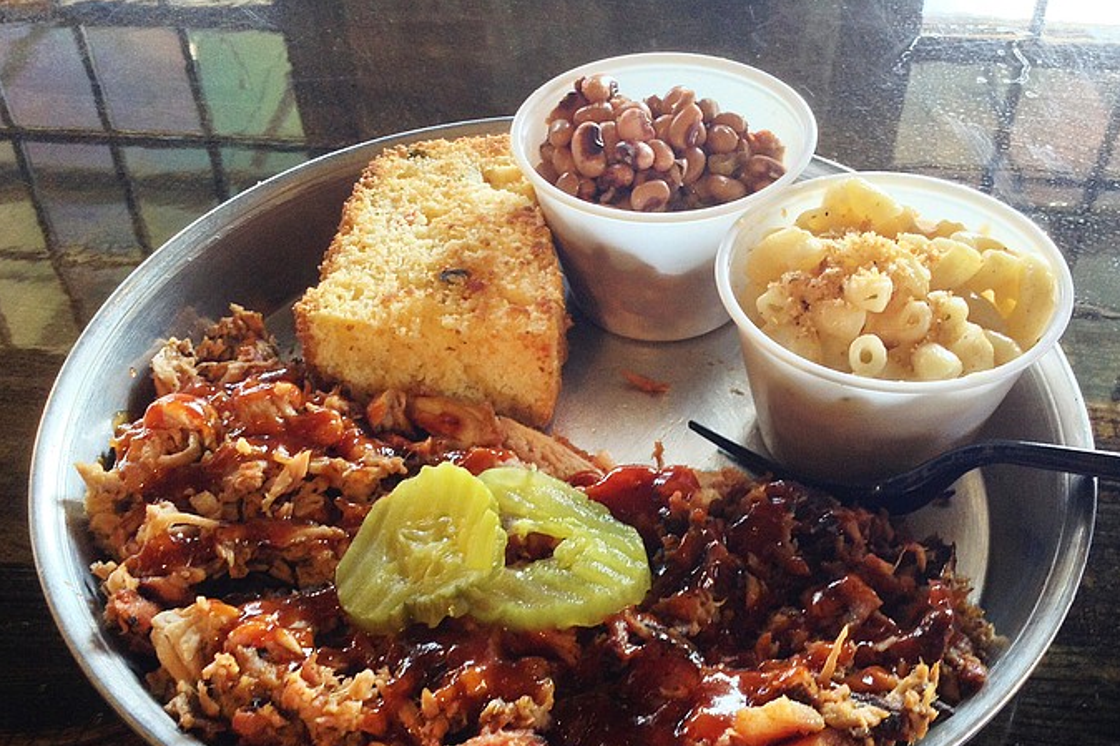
closer: the pulled pork or the cornbread slice at x=441, y=284 - the pulled pork
range to the black-eyed peas - 0.342 meters
3D distance between the pulled pork at x=492, y=700 and the macaroni and cheese at x=894, y=291 - 0.123 meters
closer to viewer the macaroni and cheese vs the spot at pixel x=672, y=382 - the macaroni and cheese
camera-to-dill pickle chip at x=574, y=562 distance - 0.280 meters
estimated depth of the spot at pixel x=962, y=522 - 0.325 meters
depth to the spot at pixel x=642, y=507 - 0.305 meters
camera depth of the spot at pixel x=979, y=147 - 0.460 meters
